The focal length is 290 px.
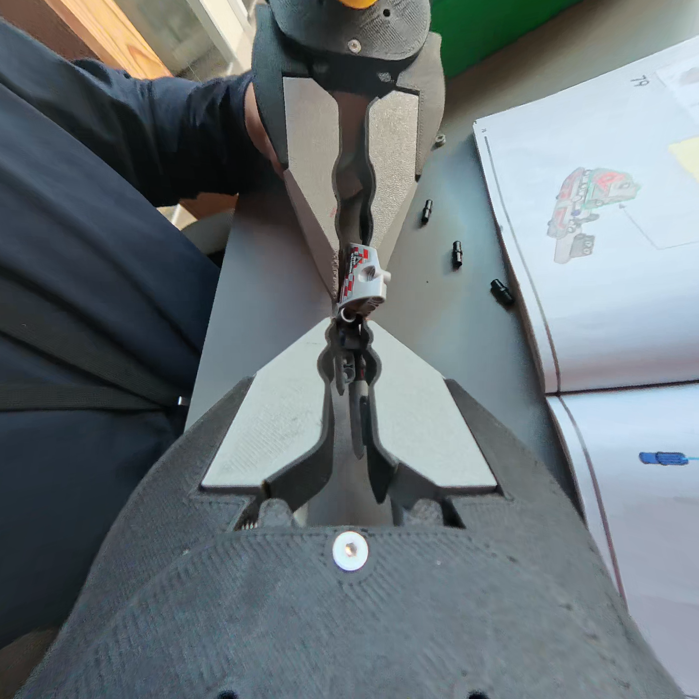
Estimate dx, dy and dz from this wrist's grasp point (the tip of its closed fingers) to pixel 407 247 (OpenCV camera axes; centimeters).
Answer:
(3.9, -5.5, 4.5)

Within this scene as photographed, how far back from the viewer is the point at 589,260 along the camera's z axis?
132mm

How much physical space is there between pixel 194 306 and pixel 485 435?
27.2 cm

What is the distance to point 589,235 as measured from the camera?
0.139m

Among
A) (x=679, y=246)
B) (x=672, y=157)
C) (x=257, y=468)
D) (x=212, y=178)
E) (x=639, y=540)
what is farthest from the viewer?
(x=212, y=178)

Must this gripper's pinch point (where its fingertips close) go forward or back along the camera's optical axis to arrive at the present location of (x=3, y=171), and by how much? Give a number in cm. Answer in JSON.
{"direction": "forward", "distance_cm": 3.8}

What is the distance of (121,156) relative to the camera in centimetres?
28.7

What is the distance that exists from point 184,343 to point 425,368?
0.233m

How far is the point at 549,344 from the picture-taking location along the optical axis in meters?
0.122

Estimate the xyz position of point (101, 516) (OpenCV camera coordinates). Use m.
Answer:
(-0.161, 0.108, 0.190)

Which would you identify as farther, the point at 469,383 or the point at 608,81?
the point at 608,81

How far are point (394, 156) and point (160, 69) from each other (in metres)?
0.944

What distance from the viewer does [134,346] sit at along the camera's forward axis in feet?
0.732

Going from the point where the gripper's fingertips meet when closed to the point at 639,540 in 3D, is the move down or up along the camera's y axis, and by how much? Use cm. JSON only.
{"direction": "down", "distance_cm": 7.4}

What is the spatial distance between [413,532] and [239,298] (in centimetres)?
24.1

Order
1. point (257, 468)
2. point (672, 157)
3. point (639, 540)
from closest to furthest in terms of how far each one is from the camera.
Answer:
1. point (257, 468)
2. point (639, 540)
3. point (672, 157)

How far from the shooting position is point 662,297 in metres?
0.113

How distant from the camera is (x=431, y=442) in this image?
7.4 cm

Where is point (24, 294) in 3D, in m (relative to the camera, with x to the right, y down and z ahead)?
(-0.205, -0.035, 0.185)

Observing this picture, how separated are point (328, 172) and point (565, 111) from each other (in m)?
0.163

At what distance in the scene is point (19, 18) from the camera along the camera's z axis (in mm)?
541

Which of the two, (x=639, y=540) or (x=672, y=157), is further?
(x=672, y=157)

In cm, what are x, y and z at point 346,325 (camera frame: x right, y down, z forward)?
(-0.1, -1.1, 14.0)

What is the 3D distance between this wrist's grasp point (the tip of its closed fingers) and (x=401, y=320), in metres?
0.040

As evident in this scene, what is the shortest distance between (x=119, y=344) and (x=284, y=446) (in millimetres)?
216

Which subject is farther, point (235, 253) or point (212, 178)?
point (212, 178)

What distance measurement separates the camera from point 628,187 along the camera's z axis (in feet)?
0.471
